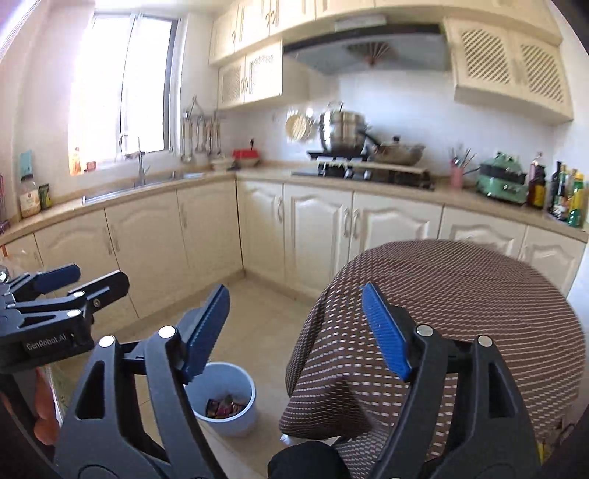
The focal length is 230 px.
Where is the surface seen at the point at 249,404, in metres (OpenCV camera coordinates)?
(-0.139, 0.524, 0.516)

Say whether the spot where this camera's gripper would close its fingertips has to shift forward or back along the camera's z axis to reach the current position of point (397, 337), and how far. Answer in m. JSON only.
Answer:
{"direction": "back", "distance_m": 0.055}

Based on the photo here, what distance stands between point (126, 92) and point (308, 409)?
206.2 cm

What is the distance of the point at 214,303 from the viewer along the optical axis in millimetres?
98

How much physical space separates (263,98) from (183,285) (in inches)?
54.31

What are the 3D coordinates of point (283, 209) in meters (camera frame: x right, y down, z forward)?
(-0.071, -0.101, 1.263)

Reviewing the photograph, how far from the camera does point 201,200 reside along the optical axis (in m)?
1.256

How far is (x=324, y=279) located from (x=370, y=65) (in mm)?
1300

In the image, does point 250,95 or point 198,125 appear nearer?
point 250,95

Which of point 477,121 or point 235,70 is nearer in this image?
point 477,121

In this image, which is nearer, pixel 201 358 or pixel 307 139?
pixel 201 358

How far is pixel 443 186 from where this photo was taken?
0.960 metres

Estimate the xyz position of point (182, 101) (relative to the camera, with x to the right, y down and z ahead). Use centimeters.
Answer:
(-92.0, -102.0, 146.8)

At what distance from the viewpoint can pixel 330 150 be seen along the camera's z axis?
124.5 cm

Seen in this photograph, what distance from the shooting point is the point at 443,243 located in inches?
20.63

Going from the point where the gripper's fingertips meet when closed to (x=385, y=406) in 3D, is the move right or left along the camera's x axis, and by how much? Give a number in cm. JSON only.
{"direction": "right", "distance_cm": 8.7}

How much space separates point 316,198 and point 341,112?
525 mm

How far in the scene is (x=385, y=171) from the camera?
1.167 metres

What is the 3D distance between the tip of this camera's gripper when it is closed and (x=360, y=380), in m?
0.160

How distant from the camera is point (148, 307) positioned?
104.6 cm

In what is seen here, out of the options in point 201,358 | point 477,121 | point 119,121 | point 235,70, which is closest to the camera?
point 201,358

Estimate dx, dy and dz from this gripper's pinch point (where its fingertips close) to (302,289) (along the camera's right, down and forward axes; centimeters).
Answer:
(3.3, 33.6, 122.5)

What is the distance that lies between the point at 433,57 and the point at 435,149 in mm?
565

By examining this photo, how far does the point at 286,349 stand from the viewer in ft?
3.395

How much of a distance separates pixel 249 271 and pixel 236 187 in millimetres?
617

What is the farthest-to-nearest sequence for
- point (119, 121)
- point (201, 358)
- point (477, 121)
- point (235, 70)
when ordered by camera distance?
point (235, 70), point (119, 121), point (477, 121), point (201, 358)

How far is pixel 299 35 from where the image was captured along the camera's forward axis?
1109 millimetres
